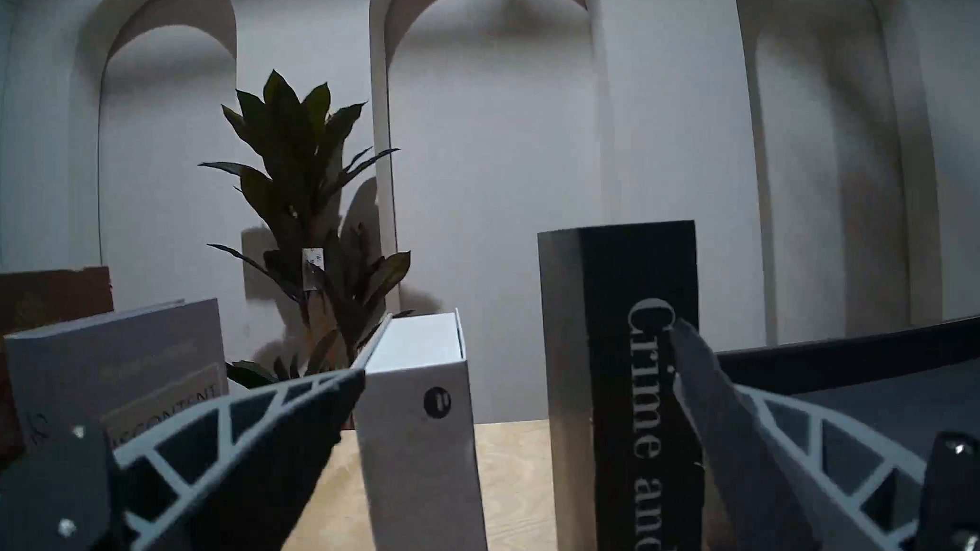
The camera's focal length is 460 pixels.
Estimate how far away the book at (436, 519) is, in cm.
18.6
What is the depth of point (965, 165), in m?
1.534
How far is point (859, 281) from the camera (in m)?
1.735
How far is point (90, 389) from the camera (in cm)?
19.4
